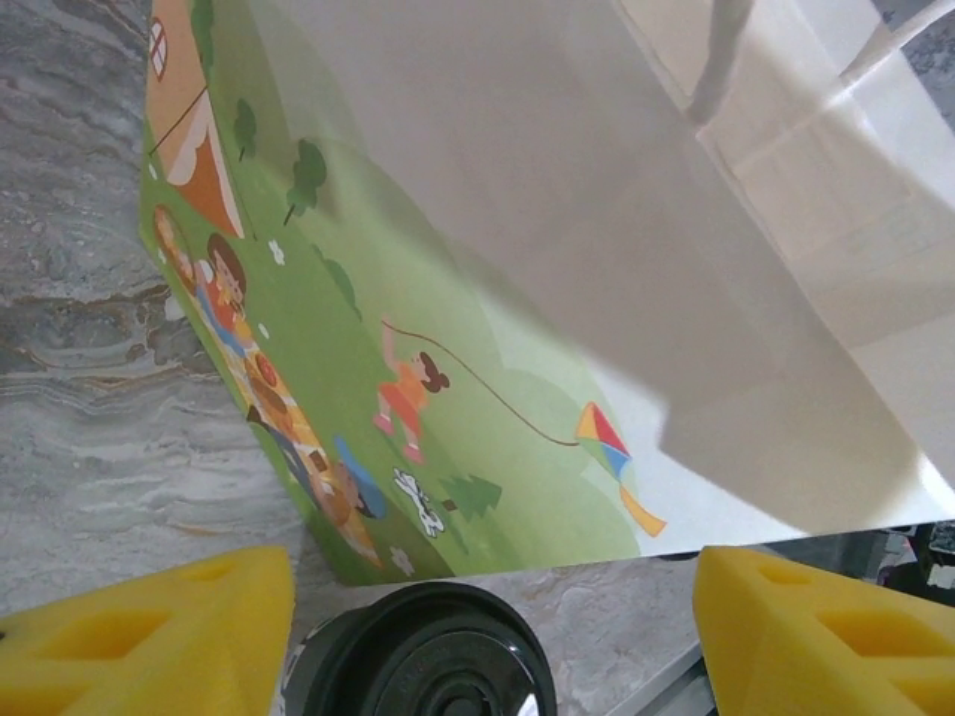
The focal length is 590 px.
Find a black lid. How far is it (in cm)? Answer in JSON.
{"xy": [436, 649], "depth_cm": 18.4}
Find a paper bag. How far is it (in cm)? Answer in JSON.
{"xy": [525, 294], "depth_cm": 12.0}
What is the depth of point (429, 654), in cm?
18.3
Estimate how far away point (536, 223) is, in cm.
10.9
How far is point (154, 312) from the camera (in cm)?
28.8
